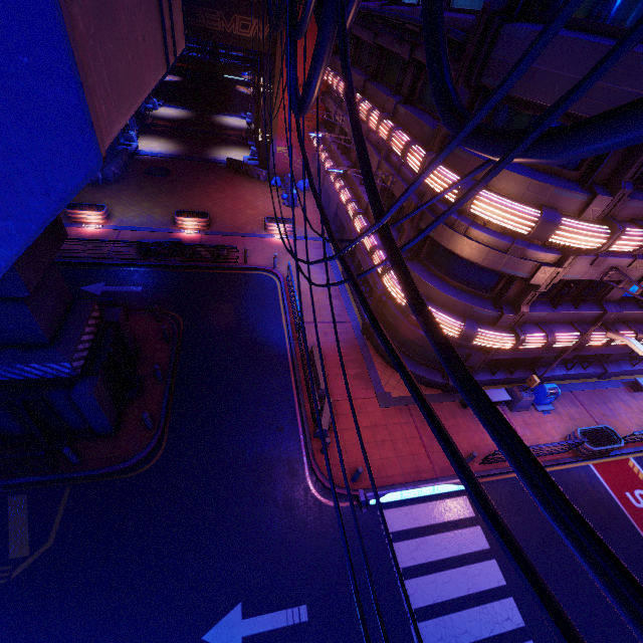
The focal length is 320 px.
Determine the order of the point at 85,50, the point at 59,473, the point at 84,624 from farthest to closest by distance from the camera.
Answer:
the point at 59,473
the point at 84,624
the point at 85,50

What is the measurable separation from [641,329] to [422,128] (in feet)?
44.2

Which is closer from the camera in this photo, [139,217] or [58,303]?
[58,303]

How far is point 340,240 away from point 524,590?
14.0 m

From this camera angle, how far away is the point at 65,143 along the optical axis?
11.5 feet

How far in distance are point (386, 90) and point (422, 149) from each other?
20.9 feet

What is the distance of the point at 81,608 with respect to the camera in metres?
8.80

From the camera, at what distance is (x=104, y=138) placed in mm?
3916

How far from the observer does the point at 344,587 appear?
1011cm

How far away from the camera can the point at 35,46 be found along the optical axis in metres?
2.95

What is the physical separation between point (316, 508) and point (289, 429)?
3161mm

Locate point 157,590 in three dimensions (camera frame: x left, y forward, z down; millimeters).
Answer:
(4758, 9312, 7785)

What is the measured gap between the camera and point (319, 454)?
12.8 meters

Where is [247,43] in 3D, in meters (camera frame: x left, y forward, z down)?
(5.67, 24.69, -21.33)

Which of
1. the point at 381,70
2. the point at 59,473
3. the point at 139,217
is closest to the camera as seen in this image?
the point at 59,473

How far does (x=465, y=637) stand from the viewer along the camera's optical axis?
9.77m

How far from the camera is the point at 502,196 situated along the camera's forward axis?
9.85 m

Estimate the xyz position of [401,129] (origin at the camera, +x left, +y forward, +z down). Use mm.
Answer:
(-3385, 13625, -8154)

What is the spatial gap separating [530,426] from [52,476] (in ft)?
64.5

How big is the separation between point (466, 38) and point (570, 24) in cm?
292

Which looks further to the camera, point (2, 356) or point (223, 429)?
point (223, 429)

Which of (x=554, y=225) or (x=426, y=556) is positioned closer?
(x=554, y=225)

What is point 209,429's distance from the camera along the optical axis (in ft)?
42.3
